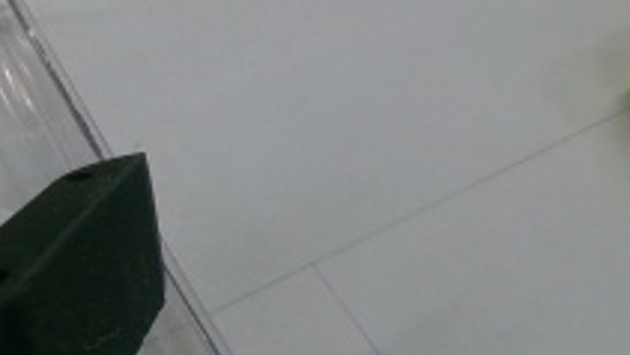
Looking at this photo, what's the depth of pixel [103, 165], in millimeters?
About 98 mm
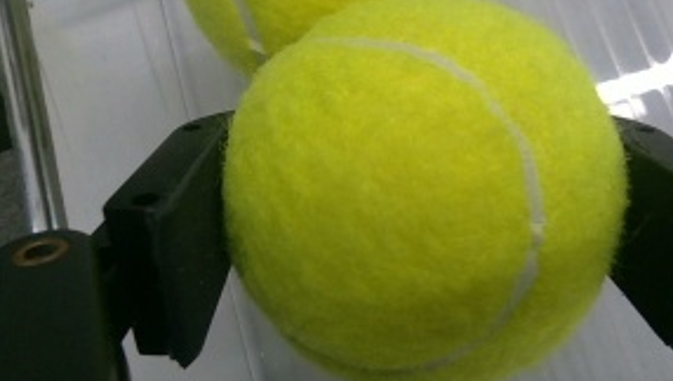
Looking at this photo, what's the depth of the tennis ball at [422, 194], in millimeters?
About 72 mm
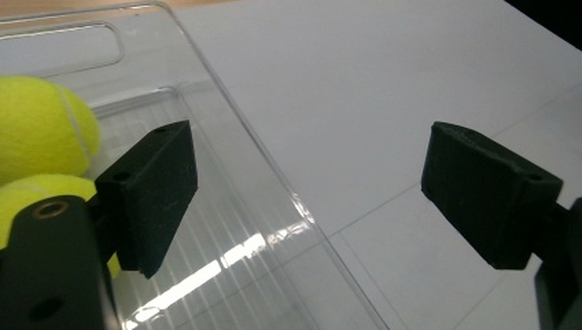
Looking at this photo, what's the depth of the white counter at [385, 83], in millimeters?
About 328 mm
